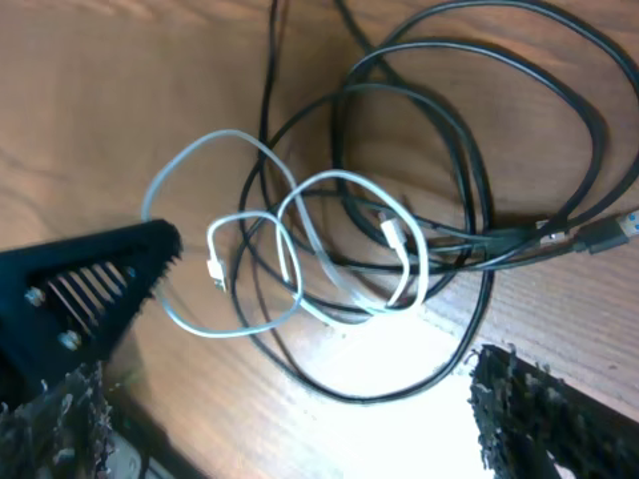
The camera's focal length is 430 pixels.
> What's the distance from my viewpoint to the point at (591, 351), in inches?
9.6 inches
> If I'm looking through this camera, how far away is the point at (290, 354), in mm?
334 millimetres
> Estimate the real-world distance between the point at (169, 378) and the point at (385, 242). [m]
0.249 metres
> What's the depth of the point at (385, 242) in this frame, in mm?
294 millimetres
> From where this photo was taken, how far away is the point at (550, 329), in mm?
253 millimetres
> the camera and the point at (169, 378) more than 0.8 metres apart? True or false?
False
